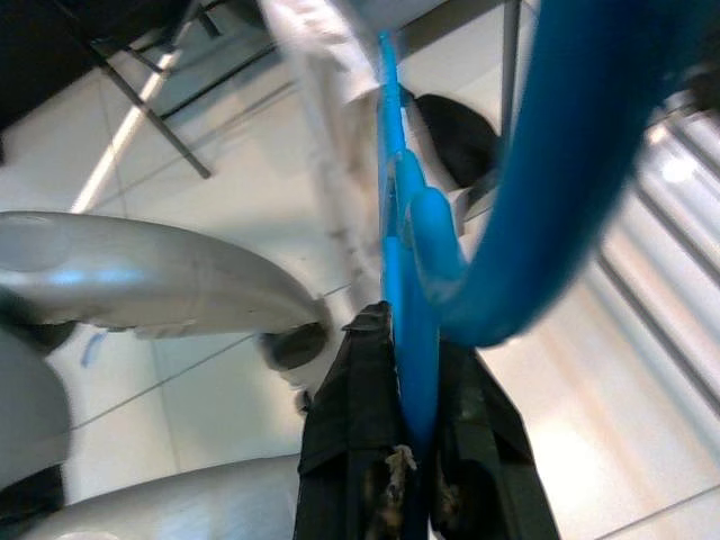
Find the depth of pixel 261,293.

44.0 centimetres

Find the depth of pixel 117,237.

35.6 centimetres

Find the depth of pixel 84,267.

33.4 centimetres

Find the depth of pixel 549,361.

73.5 centimetres

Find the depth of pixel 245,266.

43.0 centimetres

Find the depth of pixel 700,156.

77.0 centimetres

